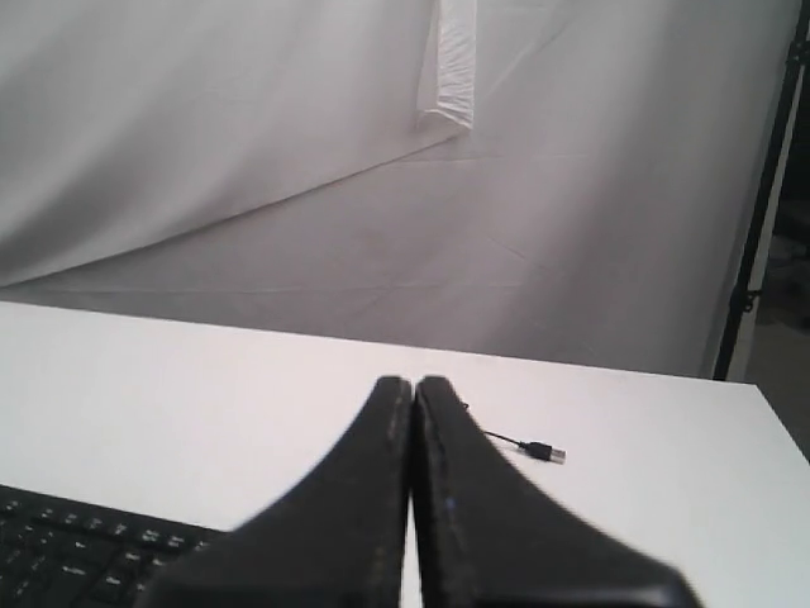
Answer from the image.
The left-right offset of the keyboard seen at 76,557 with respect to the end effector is 0.208 metres left.
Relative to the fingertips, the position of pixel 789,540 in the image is lower.
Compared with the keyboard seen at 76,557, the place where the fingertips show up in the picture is higher.
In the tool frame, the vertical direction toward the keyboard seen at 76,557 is down.
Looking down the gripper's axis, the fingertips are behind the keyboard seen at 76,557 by 0.216 metres.
